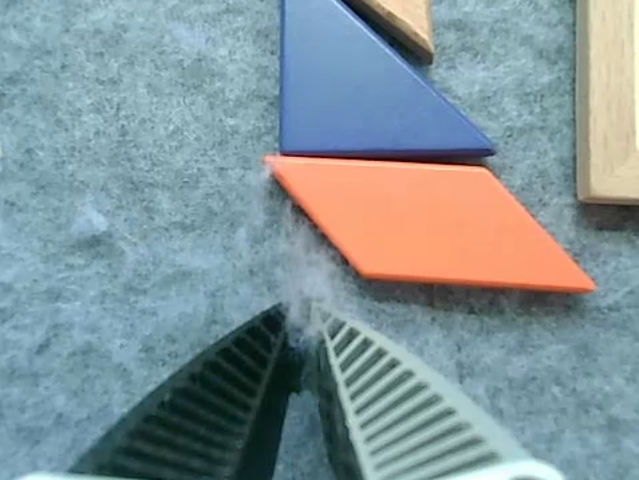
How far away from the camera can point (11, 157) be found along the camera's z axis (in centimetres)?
14.4

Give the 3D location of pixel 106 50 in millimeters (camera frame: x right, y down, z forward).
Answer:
(-50, -45, 144)

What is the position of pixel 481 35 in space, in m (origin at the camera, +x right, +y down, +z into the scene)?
(0.037, -0.047, 0.136)

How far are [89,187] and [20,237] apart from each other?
1.9 centimetres

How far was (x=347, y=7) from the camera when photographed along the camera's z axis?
0.438 feet

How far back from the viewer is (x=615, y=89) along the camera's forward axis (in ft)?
0.41

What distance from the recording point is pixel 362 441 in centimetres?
9.0

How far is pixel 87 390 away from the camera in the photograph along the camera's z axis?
0.14 metres

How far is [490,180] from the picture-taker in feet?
0.41

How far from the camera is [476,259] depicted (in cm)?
12.3

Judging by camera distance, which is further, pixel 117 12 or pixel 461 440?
pixel 117 12

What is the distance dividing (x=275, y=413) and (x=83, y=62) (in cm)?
9.3

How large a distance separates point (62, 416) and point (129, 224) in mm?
44

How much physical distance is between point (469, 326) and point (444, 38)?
0.07 meters

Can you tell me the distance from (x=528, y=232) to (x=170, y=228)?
78 mm

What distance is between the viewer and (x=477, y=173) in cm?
12.5

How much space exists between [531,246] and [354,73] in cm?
5.2

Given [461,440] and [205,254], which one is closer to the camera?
[461,440]

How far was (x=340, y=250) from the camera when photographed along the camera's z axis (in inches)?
4.99

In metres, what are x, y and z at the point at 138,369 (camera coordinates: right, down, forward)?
(-0.040, 0.028, 0.137)
